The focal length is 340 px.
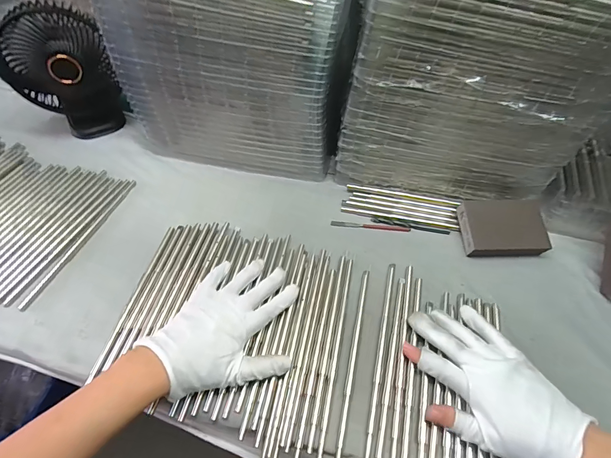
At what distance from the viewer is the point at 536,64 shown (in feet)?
1.12

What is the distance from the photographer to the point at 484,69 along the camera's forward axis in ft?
1.17

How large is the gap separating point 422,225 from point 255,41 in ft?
1.00

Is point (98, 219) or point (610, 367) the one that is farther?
point (98, 219)

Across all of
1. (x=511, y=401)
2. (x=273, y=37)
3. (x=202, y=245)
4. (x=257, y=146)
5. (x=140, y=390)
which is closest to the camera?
(x=140, y=390)

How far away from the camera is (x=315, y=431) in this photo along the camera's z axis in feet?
1.06

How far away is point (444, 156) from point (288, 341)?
0.30 meters

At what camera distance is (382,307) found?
0.40 m

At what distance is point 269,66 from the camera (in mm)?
396

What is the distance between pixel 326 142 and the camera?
1.572ft

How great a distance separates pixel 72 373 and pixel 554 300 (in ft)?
1.77

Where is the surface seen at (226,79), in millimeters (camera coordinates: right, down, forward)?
(-96, -182, 420)

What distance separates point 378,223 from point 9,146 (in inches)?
23.13

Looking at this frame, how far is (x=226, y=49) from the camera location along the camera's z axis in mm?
391

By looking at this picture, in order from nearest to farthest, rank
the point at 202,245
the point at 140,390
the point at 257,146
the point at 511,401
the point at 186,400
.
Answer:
the point at 140,390 < the point at 511,401 < the point at 186,400 < the point at 202,245 < the point at 257,146

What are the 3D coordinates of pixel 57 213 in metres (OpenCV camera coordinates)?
(-0.343, -0.022, 0.475)

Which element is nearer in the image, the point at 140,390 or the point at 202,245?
the point at 140,390

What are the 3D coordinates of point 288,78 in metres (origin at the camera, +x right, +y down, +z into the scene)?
(-0.020, -0.177, 0.405)

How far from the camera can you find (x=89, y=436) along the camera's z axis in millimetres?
257

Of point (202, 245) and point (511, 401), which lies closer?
point (511, 401)

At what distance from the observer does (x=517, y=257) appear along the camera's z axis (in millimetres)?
444

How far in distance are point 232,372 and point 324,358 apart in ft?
0.31

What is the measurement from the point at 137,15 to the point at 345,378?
45.3 centimetres
